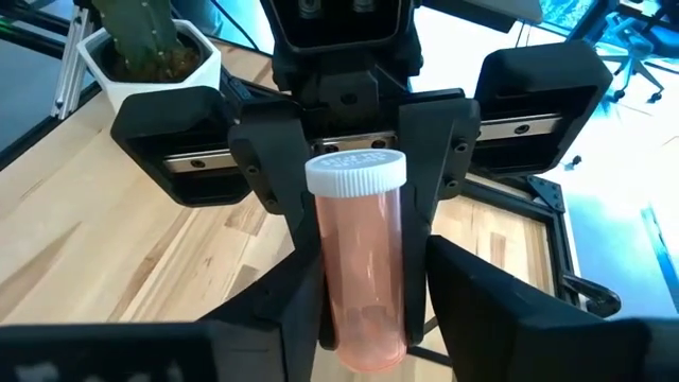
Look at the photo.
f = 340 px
Which way should you move, and how far in each direction, so you point directly at the pink medicine bottle? Use a full sentence.
To face the pink medicine bottle head-on, the hand should translate 0.8 centimetres to the left and 3.0 centimetres up.
How far from the camera would you say the pink medicine bottle is? Use a full sentence.
In this image, the depth of the pink medicine bottle is roughly 8.4 centimetres.
